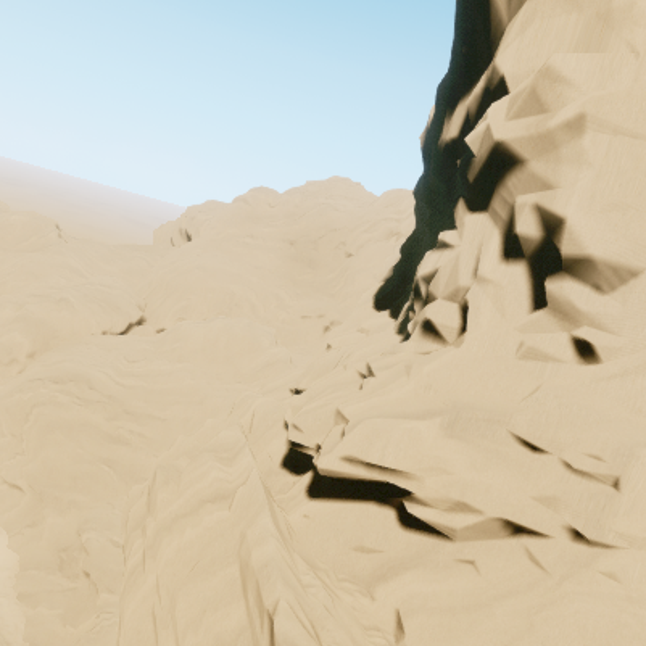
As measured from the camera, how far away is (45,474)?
2842 centimetres

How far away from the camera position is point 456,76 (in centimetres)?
1235

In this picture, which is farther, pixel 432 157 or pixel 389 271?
pixel 389 271

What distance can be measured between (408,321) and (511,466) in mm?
5118

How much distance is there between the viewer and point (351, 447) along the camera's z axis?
1025cm

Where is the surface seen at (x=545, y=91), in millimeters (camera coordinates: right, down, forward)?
(3898, -4162, 9393)

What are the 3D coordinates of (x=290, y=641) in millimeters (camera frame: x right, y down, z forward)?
(-542, 4707, 8142)

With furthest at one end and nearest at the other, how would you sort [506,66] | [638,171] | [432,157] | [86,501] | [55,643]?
[86,501] > [55,643] > [432,157] > [506,66] > [638,171]

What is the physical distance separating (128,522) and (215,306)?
27999 millimetres

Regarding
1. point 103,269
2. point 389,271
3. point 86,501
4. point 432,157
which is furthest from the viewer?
point 103,269

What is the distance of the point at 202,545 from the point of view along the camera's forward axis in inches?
468

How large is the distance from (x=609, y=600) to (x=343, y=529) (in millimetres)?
4702

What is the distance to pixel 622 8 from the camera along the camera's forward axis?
8.95 m

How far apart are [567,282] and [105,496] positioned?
2665 cm

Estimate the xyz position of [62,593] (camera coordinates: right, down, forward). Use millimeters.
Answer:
(-13274, 13584, 25894)

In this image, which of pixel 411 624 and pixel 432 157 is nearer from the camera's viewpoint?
pixel 411 624

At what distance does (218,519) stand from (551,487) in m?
6.92

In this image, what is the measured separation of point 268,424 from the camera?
14820 millimetres

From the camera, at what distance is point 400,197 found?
49.2 metres

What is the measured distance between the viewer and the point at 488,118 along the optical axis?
10.3 metres

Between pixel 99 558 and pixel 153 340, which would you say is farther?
pixel 153 340

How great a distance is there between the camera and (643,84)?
8.96 meters

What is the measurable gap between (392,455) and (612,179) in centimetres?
616
